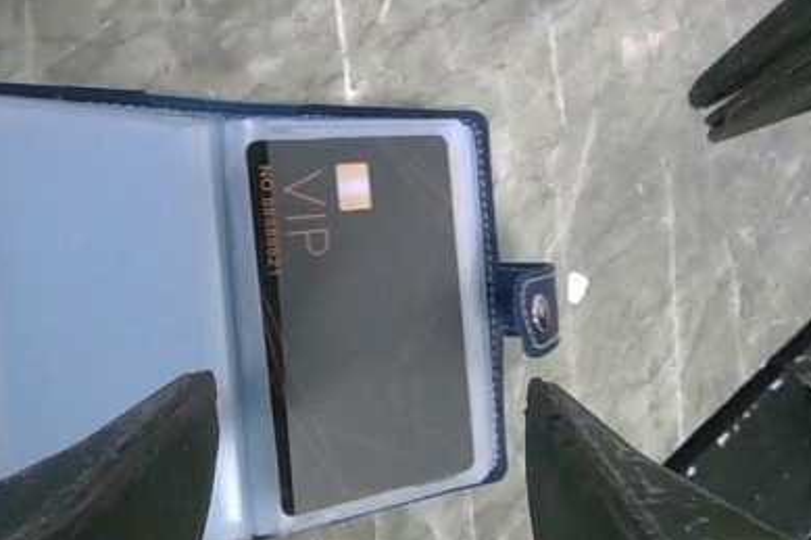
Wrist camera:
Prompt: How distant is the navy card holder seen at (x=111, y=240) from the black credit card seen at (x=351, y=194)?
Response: Around 0.059 metres.

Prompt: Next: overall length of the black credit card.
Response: Around 0.085 metres.

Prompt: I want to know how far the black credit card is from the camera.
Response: Around 0.212 metres.

